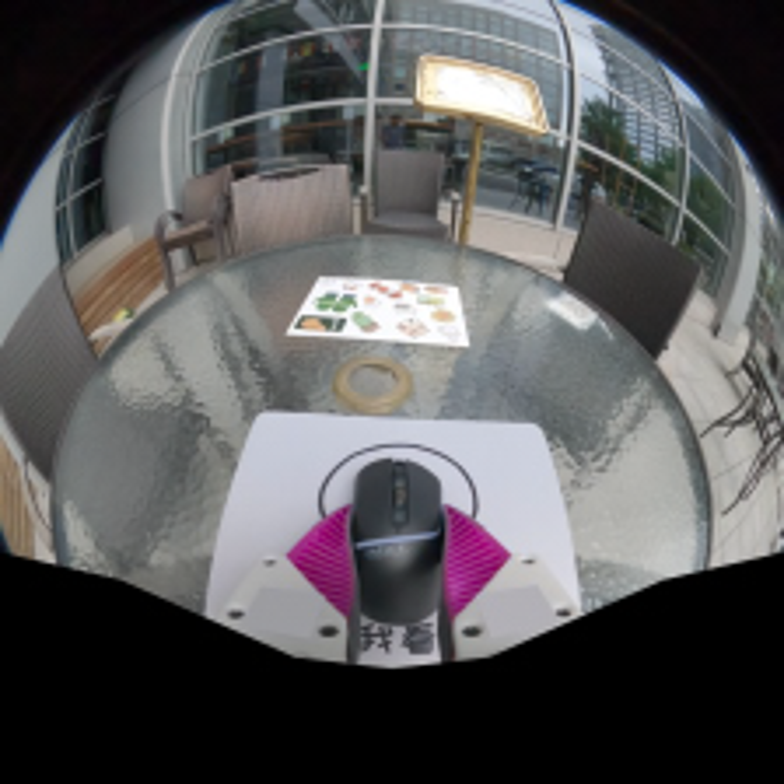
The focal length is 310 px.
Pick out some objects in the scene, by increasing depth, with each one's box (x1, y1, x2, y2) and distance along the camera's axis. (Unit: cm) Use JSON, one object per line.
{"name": "white mouse pad", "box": [206, 413, 581, 616], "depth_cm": 22.8}
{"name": "beige tape roll", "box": [332, 357, 413, 413], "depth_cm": 30.9}
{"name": "white sticker sheet", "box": [287, 276, 469, 346], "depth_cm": 38.9}
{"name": "gray wicker chair", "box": [231, 164, 354, 256], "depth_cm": 100.7}
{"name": "gray wicker chair", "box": [360, 150, 458, 242], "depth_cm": 197.9}
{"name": "gray wicker chair", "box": [154, 164, 234, 290], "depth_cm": 202.7}

